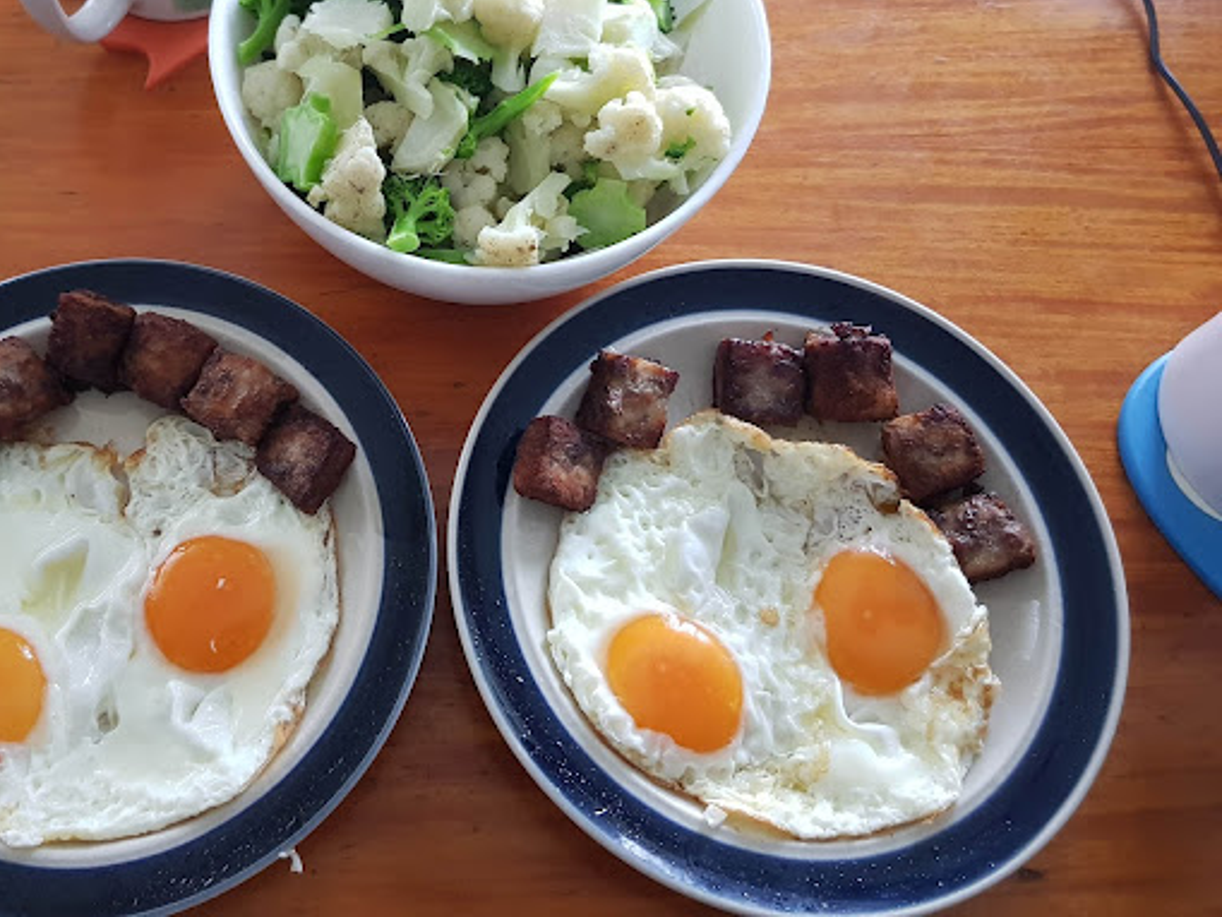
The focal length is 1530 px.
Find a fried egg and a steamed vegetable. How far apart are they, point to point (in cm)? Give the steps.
Fried egg: at (97, 630), depth ~ 52.8 cm
Steamed vegetable: at (481, 66), depth ~ 54.6 cm
Gap across the image ~ 23.8 cm
Depth gap = 54.6 - 52.8 = 1.8 cm
Total distance = sqrt(gap across the image**2 + depth gap**2) = sqrt(23.8**2 + 1.8**2) = 23.9 cm
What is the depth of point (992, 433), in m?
0.550
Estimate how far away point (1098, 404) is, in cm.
58.3
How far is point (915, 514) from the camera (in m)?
0.543
